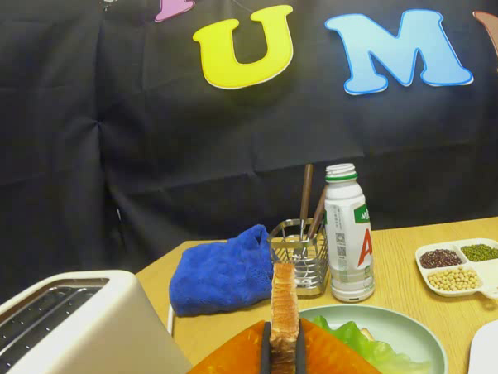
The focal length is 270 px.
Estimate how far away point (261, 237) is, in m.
0.499
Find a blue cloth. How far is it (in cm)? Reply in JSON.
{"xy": [222, 271], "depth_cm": 40.6}
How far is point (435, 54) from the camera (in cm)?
51.9
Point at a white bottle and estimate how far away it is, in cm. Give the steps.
Location: (349, 234)
Opposite edges: (326, 234), (371, 230)
Span in pixels = sqrt((371 - 326)^2 + (234 - 230)^2) = 45 px
Real span: about 5.8 cm
Depth = focal length * real span / span in pixels = 270 * 5.8 / 45 = 34.8 cm
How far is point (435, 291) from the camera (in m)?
0.316
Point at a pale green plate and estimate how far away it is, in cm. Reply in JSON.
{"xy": [409, 333], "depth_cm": 23.9}
